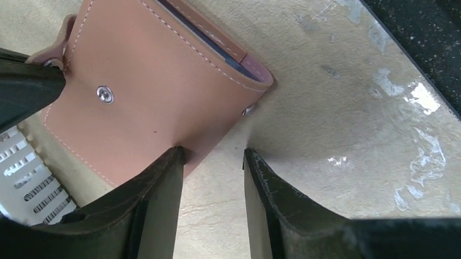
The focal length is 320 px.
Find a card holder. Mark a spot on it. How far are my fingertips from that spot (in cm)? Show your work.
Where the fingertips would meet: at (212, 155), depth ≈ 14.8 cm
Card holder: at (158, 94), depth ≈ 13.0 cm
Ahead = object depth - fingertip depth = 13.0 - 14.8 = -1.8 cm
Right of the fingertips ≈ -2.1 cm
Down from the fingertips ≈ -2.8 cm
Straight-line distance = √(ahead² + right² + down²) = √((-1.8)² + (-2.1)² + (-2.8)²) = 3.9 cm
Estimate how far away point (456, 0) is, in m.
0.11
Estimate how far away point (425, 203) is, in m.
0.13
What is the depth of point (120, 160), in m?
0.16
